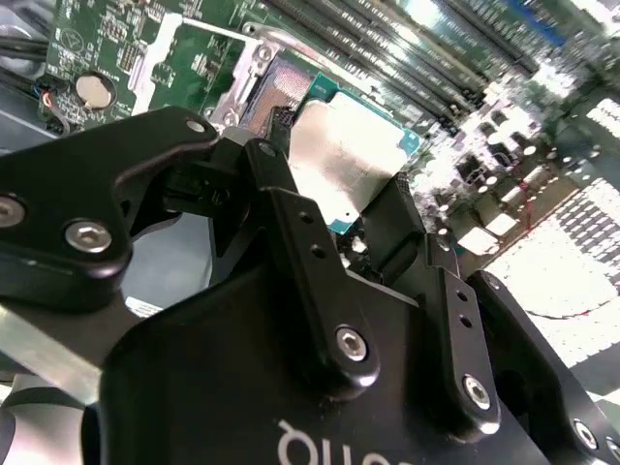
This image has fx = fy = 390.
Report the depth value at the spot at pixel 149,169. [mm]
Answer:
87 mm
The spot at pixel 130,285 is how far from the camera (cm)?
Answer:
20.6 cm
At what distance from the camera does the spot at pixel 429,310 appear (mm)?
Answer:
97 mm
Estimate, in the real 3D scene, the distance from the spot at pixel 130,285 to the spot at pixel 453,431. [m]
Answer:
0.182 m
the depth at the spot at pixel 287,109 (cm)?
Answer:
14.7 cm
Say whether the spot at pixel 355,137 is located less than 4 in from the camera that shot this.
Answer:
no
